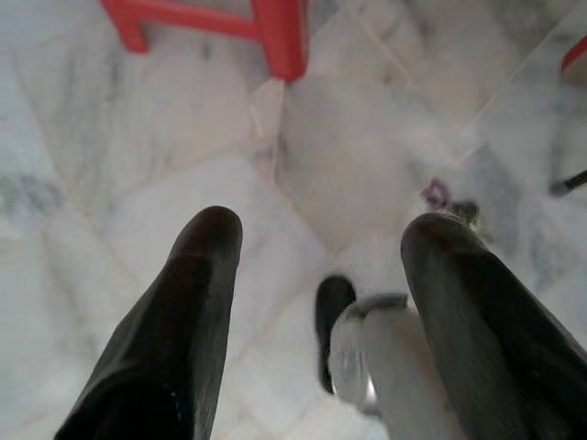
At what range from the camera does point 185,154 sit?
2.202 feet

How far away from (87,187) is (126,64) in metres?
0.238

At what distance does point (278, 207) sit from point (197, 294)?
23.40 inches

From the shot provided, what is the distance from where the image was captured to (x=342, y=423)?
2.069ft

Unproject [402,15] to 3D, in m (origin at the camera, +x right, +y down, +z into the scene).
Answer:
(0.202, -0.377, 0.684)

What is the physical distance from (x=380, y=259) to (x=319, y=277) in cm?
11.0

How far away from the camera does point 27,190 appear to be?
0.674 m

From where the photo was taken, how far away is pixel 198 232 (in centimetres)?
8.8

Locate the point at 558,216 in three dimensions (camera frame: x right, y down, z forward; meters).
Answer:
(0.469, -0.003, 0.651)

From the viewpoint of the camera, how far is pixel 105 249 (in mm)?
665

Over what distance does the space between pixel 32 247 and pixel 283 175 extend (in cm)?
47.0

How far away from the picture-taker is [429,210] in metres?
0.654

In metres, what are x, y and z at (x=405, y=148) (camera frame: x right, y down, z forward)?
(0.201, -0.126, 0.663)

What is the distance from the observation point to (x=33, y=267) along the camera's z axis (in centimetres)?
66.7

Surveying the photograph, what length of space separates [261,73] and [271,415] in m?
0.604

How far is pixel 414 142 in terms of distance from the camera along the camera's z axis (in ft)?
2.176

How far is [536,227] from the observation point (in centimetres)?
65.1

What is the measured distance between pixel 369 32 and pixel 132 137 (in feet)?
1.554
